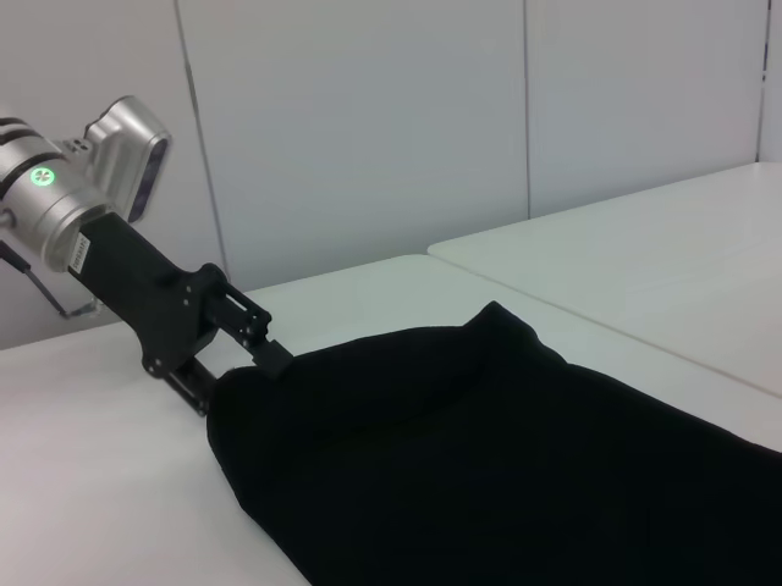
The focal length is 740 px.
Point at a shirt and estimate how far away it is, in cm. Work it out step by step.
Position in the image: (515, 463)
Opposite edges: (210, 443), (753, 443)
Span in pixels = 753 - 210 = 543 px
Physical span ≈ 31.9 cm
Distance = focal length · physical span / span in pixels = 740 · 31.9 / 543 = 43.5 cm
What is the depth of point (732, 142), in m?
1.071
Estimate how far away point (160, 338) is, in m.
0.472
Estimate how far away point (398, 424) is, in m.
0.465
